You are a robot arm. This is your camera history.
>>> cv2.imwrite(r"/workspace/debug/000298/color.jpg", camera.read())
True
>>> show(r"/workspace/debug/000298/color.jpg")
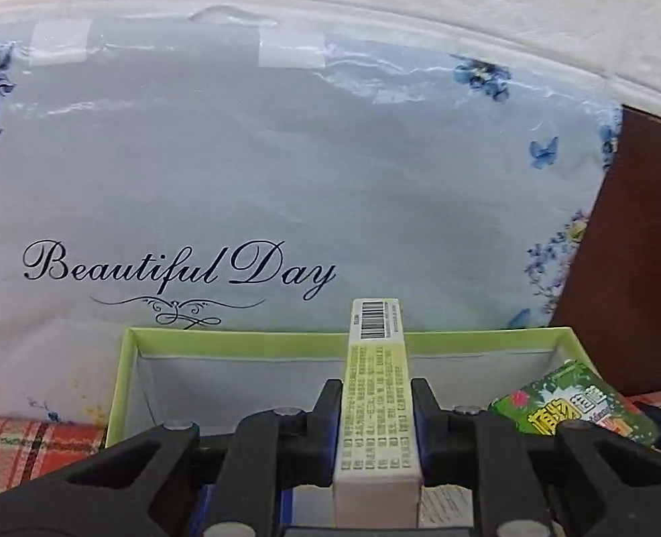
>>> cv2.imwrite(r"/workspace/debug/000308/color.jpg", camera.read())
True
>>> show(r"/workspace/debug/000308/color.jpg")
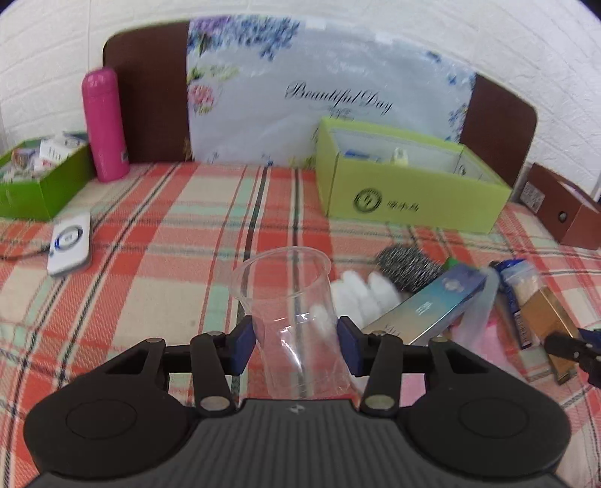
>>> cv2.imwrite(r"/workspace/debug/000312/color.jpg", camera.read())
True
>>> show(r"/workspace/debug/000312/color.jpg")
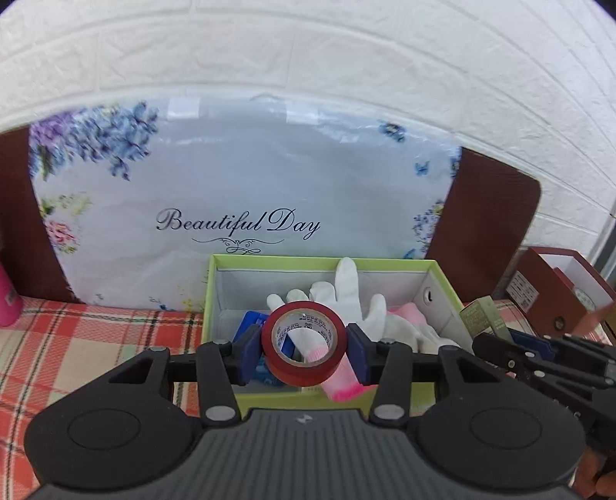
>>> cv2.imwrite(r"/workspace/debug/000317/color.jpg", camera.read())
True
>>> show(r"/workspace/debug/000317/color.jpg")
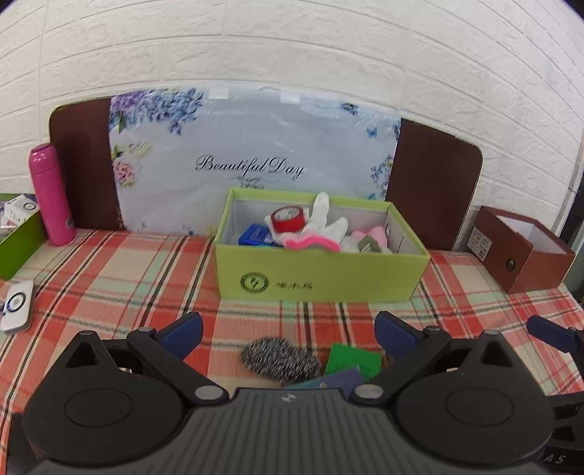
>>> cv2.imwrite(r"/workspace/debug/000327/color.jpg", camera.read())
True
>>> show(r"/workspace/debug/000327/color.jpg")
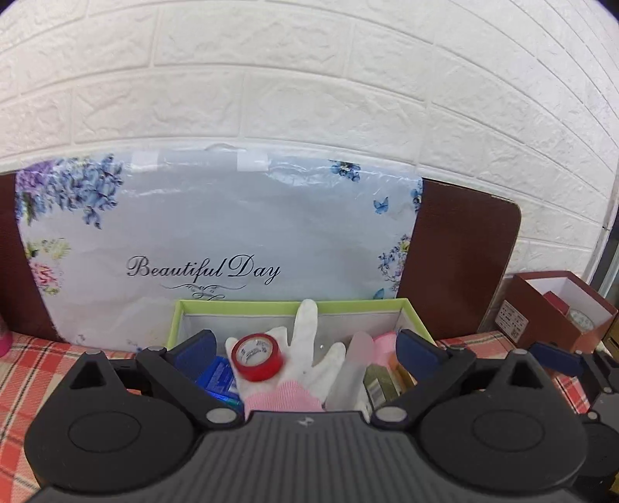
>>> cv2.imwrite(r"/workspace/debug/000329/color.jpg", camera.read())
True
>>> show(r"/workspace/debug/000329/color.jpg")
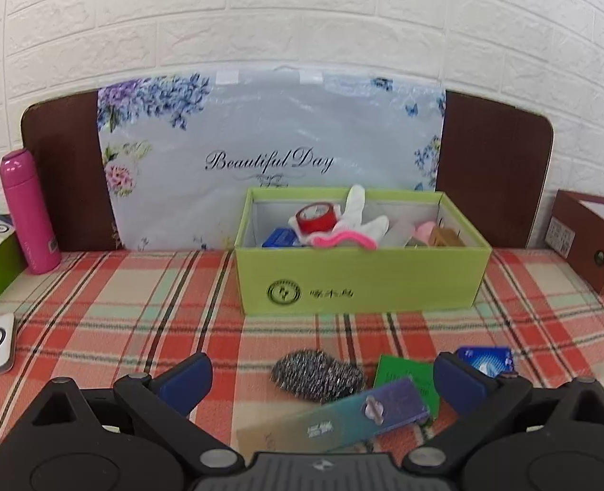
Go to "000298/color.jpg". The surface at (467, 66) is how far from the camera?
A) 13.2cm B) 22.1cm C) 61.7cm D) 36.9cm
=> B) 22.1cm
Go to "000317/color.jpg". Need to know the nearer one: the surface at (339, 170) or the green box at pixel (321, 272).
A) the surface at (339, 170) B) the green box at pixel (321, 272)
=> B) the green box at pixel (321, 272)
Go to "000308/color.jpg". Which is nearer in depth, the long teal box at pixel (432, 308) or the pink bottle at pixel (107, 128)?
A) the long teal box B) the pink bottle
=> A) the long teal box
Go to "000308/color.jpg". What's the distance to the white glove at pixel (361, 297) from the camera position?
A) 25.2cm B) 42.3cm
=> A) 25.2cm
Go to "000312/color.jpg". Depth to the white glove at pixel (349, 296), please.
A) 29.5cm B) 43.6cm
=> A) 29.5cm
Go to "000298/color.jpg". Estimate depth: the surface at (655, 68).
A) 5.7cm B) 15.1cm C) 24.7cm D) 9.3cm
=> C) 24.7cm
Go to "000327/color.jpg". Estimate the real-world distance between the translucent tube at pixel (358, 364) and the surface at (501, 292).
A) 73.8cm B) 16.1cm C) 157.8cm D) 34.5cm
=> D) 34.5cm
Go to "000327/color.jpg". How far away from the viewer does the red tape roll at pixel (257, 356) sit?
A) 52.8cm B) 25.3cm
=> B) 25.3cm
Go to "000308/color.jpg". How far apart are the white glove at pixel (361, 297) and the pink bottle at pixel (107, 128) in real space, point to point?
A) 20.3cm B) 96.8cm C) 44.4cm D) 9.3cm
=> C) 44.4cm
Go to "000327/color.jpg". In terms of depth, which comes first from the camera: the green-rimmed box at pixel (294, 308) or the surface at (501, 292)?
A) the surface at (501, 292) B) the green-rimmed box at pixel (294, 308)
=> B) the green-rimmed box at pixel (294, 308)
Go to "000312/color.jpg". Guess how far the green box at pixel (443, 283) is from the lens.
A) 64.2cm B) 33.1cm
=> B) 33.1cm
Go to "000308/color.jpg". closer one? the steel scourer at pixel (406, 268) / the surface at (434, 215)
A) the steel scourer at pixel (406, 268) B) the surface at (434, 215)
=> A) the steel scourer at pixel (406, 268)
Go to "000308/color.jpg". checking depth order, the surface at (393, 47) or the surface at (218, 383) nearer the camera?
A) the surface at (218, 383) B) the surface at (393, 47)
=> A) the surface at (218, 383)
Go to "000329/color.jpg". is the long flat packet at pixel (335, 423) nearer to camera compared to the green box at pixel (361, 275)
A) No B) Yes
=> B) Yes
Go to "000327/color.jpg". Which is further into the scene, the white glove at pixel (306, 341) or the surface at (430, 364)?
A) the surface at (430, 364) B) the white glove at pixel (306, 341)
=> B) the white glove at pixel (306, 341)
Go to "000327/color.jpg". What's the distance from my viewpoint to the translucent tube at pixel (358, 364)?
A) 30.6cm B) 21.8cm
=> A) 30.6cm
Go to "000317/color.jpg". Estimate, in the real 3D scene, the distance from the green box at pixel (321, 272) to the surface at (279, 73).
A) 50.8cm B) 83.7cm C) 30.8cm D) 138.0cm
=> C) 30.8cm
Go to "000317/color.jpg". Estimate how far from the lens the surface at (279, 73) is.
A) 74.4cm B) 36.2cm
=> B) 36.2cm
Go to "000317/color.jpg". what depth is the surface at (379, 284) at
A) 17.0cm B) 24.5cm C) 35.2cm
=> C) 35.2cm
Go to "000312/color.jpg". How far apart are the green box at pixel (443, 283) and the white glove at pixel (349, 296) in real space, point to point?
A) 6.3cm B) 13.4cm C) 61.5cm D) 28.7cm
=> B) 13.4cm
